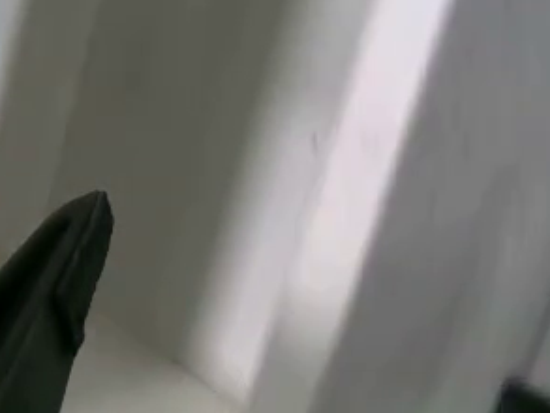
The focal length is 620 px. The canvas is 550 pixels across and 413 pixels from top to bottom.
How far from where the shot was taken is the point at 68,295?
0.329 ft

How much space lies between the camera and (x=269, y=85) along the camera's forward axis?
30.3cm

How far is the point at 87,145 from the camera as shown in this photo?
252 mm

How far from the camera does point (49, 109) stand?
0.790ft

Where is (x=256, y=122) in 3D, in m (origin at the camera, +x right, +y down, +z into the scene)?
(-0.009, -0.040, 0.302)

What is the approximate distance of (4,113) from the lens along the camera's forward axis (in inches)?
9.10

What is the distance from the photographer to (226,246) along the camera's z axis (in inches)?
12.16

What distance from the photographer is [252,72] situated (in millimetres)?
296

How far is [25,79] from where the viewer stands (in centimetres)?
23.3

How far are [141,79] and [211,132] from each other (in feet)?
0.14

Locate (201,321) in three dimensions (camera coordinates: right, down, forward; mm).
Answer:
(-37, 60, 314)

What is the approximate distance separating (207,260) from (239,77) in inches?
3.48

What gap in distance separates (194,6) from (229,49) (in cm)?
2.5

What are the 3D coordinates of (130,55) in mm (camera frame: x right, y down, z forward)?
(-58, -61, 256)

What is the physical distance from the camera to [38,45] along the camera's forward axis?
0.765 feet
